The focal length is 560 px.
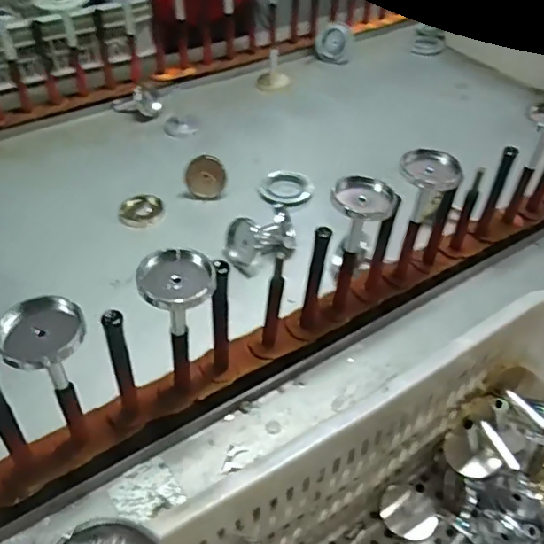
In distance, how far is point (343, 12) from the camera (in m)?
1.21

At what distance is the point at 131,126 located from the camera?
100.2 centimetres

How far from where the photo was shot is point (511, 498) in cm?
61.8

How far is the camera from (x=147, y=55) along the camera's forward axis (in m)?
1.04

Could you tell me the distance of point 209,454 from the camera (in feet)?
1.83

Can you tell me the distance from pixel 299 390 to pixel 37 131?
705 mm

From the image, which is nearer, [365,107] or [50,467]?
[50,467]

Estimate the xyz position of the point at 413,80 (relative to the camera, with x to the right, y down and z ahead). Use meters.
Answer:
(0.293, -0.398, 1.158)

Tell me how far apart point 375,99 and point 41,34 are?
62.6 cm

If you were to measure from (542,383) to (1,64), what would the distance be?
3.089ft

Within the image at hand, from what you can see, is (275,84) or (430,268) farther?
(275,84)

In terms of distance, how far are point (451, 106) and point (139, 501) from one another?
92.9cm

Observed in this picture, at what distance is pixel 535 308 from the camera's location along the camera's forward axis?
21.81 inches

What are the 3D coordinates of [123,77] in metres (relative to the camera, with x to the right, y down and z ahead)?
(-0.282, -0.370, 1.061)

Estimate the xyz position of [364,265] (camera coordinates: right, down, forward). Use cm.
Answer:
(11.2, -0.8, 67.8)

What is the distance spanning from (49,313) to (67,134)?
0.65 metres

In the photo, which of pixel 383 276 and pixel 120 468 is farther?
pixel 383 276

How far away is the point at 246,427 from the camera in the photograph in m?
0.58

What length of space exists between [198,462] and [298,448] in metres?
0.15

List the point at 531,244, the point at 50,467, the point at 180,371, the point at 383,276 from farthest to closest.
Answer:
the point at 531,244 → the point at 383,276 → the point at 180,371 → the point at 50,467

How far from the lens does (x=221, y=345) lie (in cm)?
59.1

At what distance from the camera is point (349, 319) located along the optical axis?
66.1cm

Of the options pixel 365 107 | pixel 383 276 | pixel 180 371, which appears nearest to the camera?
pixel 180 371
